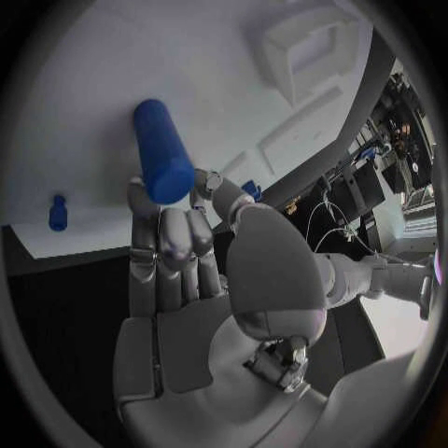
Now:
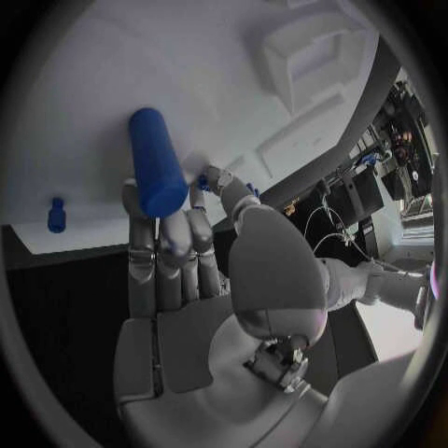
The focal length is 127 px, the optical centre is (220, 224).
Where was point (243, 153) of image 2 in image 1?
[244, 149]
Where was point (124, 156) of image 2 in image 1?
[127, 151]
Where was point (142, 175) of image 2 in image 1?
[148, 163]
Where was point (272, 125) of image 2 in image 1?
[273, 119]
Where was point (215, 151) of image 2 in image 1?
[217, 147]
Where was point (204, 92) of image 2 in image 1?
[207, 86]
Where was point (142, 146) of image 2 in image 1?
[148, 133]
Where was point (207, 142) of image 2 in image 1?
[210, 137]
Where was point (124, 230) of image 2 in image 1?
[126, 232]
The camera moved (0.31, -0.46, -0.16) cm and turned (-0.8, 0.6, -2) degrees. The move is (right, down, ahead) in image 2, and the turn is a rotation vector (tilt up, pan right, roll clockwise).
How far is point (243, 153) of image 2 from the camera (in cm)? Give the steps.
Same point in image 1: (244, 149)
Lens distortion: too large to triangulate
Depth by eye ≈ 12.5 cm
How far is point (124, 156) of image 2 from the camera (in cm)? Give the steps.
Same point in image 1: (127, 151)
Lens distortion: too large to triangulate
Depth by eye ≈ 5.7 cm
